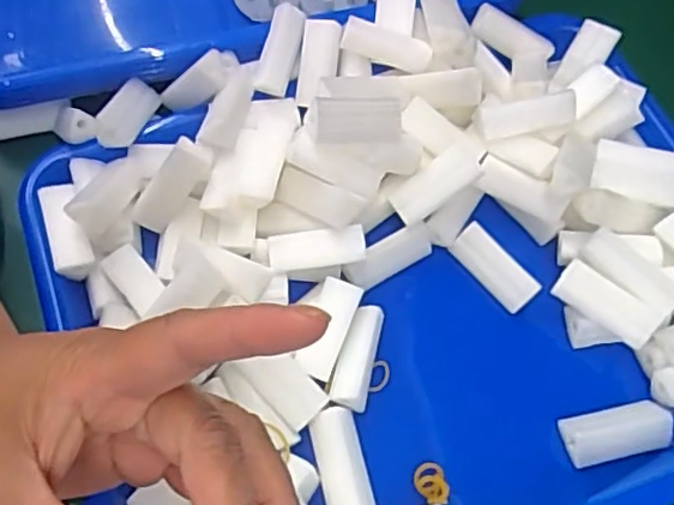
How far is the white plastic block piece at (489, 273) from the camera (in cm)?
35.3
